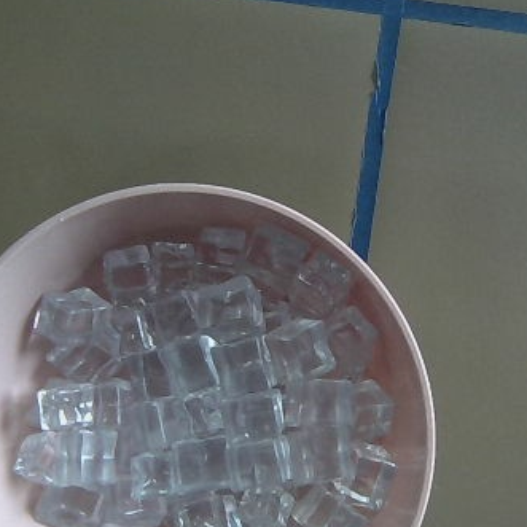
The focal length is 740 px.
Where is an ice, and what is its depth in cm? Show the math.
Position in the image: (70, 508)
Edge pixels: (42, 495), (99, 522)
Apparent span = √((99 − 42)² + (522 − 495)²) = 63 px
True span ≈ 2.9 cm
Distance = focal length × true span / apparent span = 740 × 2.9 / 63 = 34.1 cm
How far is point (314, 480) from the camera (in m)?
0.34
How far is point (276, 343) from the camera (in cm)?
33.0
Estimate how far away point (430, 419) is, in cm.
29.6
